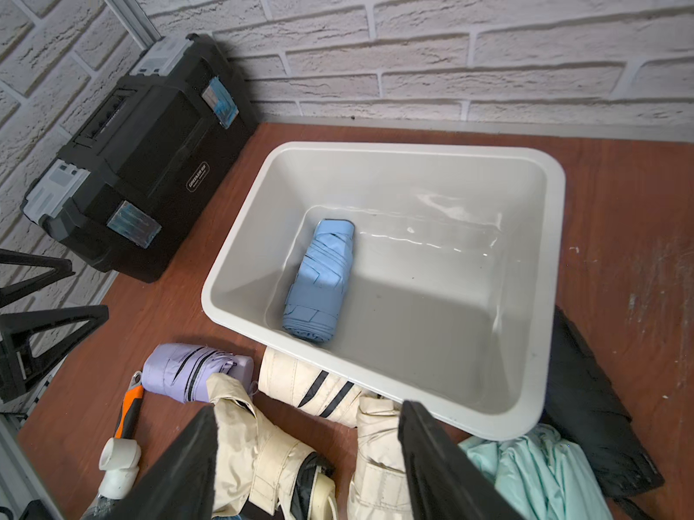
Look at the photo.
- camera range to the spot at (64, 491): 383 mm.
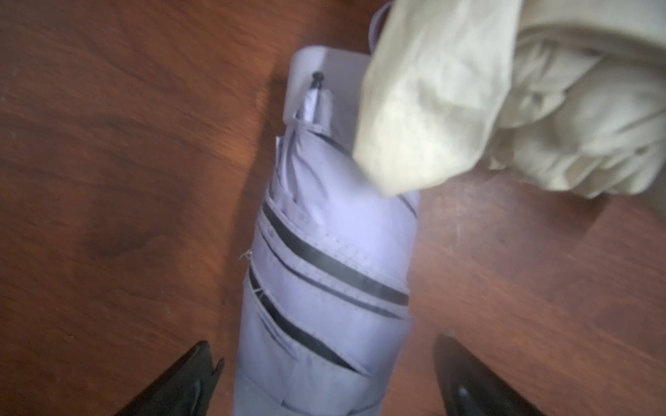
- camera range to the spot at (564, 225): 110 mm.
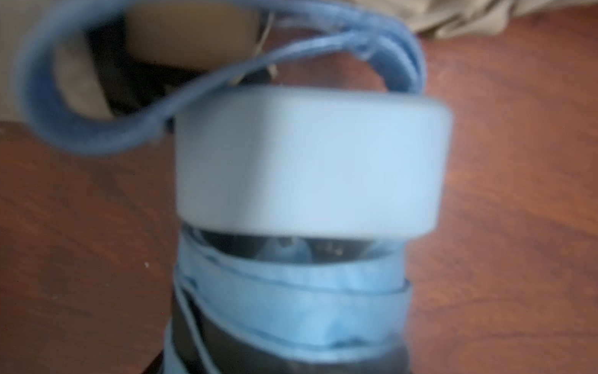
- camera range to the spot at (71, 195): 80 mm.
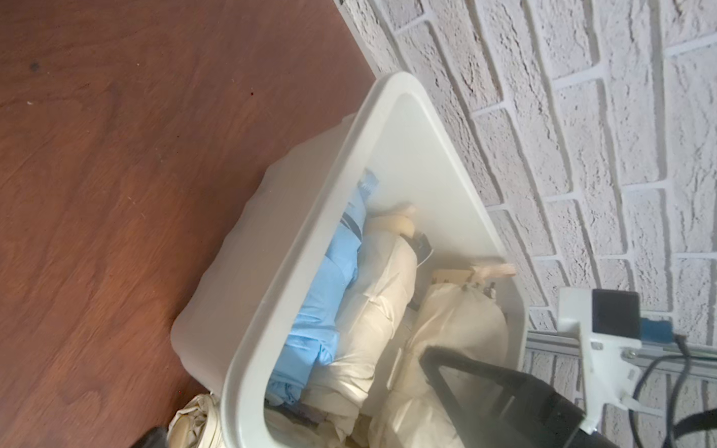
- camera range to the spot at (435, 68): 452 mm.
